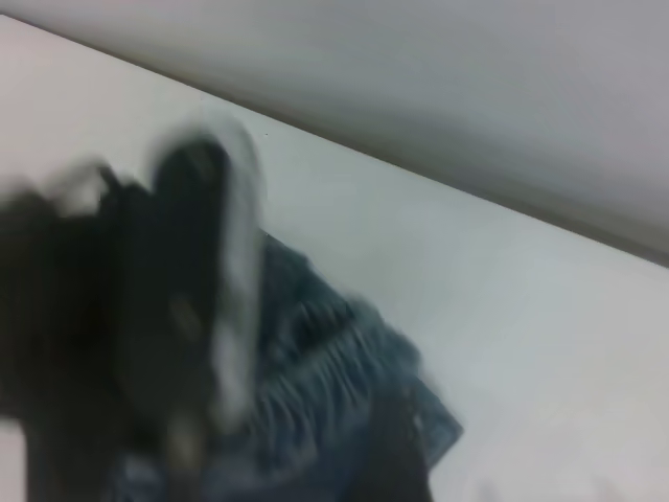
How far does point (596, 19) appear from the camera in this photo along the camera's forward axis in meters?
0.387

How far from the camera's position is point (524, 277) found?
0.498m

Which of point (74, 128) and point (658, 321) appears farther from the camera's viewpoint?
point (74, 128)

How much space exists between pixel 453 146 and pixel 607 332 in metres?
0.204

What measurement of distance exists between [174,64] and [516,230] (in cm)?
40.9

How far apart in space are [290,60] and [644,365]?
1.263ft

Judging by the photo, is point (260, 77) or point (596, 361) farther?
point (260, 77)

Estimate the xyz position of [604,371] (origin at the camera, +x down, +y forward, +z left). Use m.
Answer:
(0.083, 0.459, -0.197)

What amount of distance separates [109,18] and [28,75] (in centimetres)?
10.9

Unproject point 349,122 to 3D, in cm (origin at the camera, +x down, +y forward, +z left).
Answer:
(-13.0, 61.6, -2.0)

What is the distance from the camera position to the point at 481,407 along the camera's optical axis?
1.518 ft

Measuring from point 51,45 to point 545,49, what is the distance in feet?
1.780

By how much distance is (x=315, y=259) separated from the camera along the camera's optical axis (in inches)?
21.25

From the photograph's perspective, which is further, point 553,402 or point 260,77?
point 260,77

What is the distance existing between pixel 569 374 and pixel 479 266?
4.14 inches

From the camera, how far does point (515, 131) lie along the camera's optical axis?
0.510 meters

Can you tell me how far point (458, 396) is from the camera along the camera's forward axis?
46.8 cm

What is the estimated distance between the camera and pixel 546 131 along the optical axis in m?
0.493

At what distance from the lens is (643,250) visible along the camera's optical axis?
21.35 inches

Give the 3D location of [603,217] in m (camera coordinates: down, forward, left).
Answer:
(-0.033, 0.542, -0.232)

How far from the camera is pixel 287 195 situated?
57.2cm
